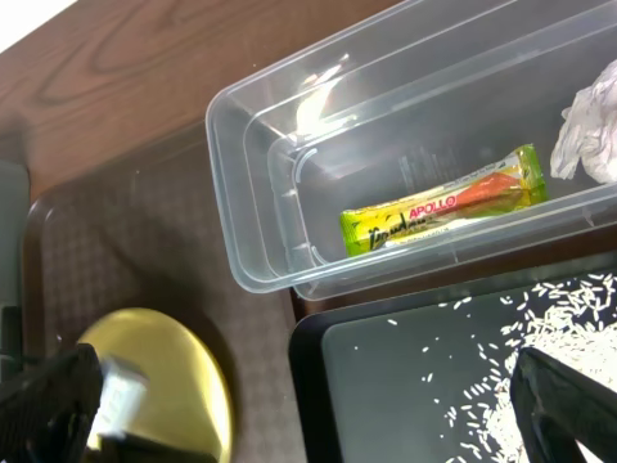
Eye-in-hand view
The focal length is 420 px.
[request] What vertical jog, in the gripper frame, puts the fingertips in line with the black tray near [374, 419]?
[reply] Down by 7 inches.
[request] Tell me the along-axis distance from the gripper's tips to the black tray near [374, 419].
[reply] 5 inches.
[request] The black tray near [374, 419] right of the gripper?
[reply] Yes.
